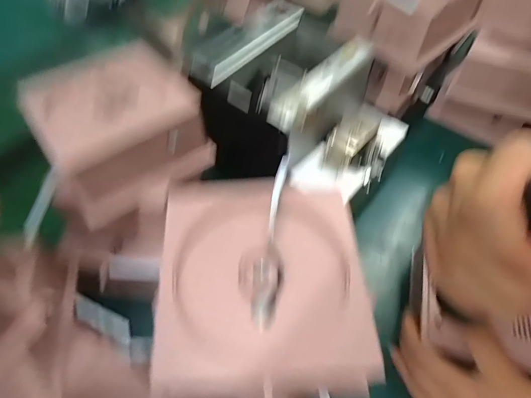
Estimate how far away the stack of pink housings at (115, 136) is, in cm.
27.7
